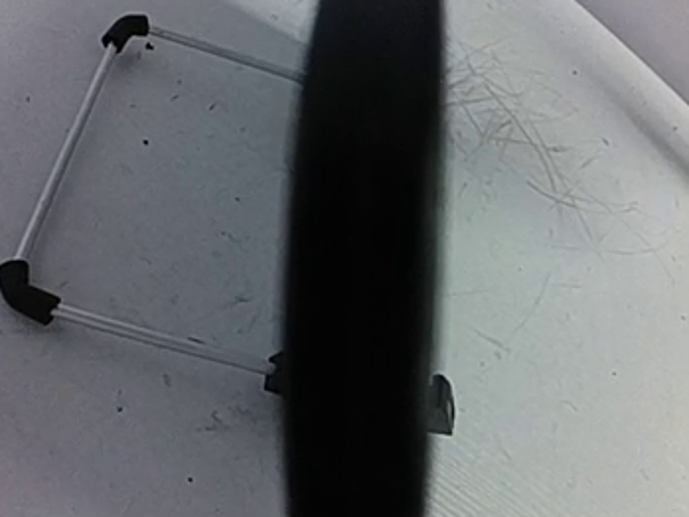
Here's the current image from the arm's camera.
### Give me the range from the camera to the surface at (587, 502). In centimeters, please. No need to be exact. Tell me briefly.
The camera is separated from the surface at (587, 502) by 29 cm.

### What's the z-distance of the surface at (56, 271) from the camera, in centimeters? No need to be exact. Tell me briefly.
The surface at (56, 271) is at a depth of 23 cm.

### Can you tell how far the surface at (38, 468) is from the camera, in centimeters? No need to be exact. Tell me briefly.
Seen from the camera, the surface at (38, 468) lies at a depth of 19 cm.

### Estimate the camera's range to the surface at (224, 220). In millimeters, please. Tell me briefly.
Looking through the camera, the surface at (224, 220) is about 280 mm away.

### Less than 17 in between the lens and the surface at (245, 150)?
Yes.

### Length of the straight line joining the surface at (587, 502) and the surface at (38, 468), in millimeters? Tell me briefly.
Going straight from the surface at (587, 502) to the surface at (38, 468) covers 234 mm.

